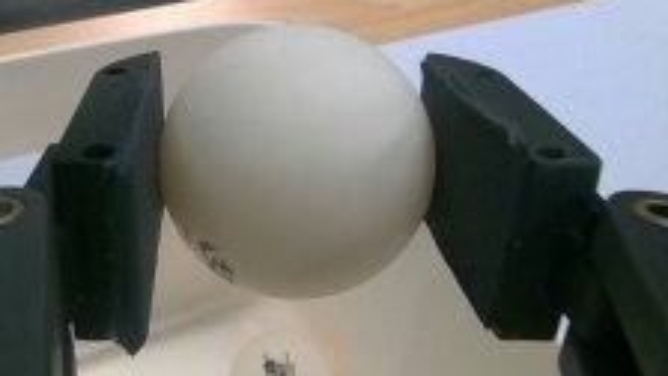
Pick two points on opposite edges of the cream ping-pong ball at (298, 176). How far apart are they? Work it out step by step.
Real size ≈ 4.5 cm
Opposite edges: (298, 28), (298, 296)
Size in the image = 296 − 28 = 268 px
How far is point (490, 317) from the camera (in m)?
0.091
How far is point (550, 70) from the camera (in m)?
0.408
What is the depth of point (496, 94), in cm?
10.0
